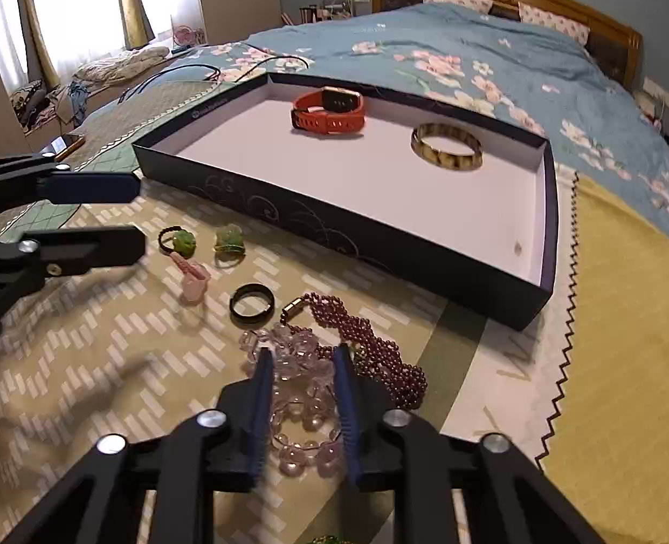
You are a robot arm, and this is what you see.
Tell me if the point at (102, 394) is farther away than the point at (216, 190).
[A] No
[B] Yes
[A]
Estimate depth: the point at (131, 183).
[A] 149 mm
[B] 328 mm
[C] 721 mm
[A]
What distance separates the point at (57, 280) from the camera?
[A] 18 mm
[B] 79 mm
[C] 165 mm
[D] 38 mm
[C]
How far from the point at (457, 343) is the point at (216, 190)?
[A] 673 mm
[B] 1360 mm
[C] 333 mm
[D] 165 mm
[D]
Estimate depth: the point at (457, 343).
[A] 88 mm
[B] 144 mm
[B]
Can you tell if the point at (438, 380) is more than 61 mm away from the camera?
[A] No
[B] Yes
[B]
Depth reading at the point at (154, 233)?
[A] 191 mm
[B] 95 mm
[A]
